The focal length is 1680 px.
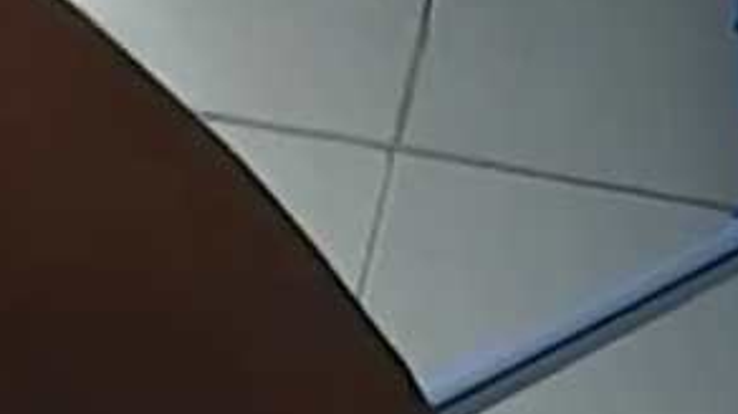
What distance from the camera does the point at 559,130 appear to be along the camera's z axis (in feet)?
2.660

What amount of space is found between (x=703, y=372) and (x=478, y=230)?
0.184 metres

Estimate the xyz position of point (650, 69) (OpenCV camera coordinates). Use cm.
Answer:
(13.7, -6.7, 80.9)

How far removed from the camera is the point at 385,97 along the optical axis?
83.2 cm

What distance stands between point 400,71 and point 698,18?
0.490ft

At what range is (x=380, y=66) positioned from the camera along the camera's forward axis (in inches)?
32.96

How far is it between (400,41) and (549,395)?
25.5cm

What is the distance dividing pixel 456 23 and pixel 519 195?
97 millimetres

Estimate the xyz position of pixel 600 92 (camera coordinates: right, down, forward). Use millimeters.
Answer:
(112, -56, 812)

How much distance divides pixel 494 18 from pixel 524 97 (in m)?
0.045

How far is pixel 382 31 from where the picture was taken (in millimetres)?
844

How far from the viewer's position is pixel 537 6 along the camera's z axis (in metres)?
0.834

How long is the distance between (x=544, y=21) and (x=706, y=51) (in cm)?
8.2

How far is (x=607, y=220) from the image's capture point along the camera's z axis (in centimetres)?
79.1

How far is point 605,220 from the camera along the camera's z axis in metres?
0.791

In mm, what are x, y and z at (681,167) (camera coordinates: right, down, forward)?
(148, -19, 789)

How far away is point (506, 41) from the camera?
0.831 metres

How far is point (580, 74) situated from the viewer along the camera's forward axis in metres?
0.817
